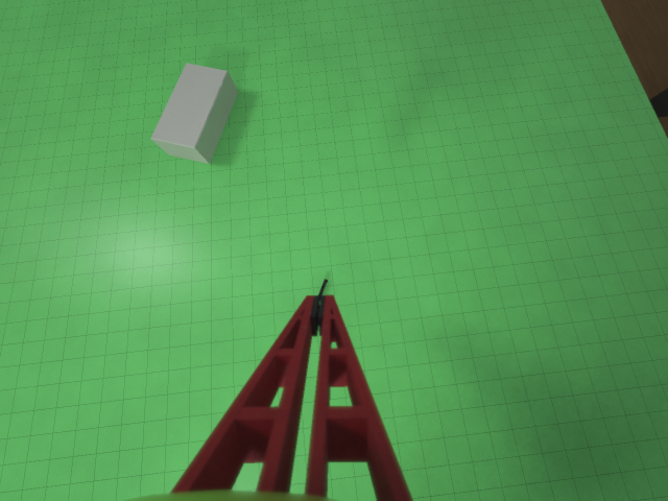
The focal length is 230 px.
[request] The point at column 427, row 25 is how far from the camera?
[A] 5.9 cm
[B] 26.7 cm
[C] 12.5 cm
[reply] B
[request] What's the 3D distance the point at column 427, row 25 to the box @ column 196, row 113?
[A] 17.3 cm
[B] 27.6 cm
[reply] B
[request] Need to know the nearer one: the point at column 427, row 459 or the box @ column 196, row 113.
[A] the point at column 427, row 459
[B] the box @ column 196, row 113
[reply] A
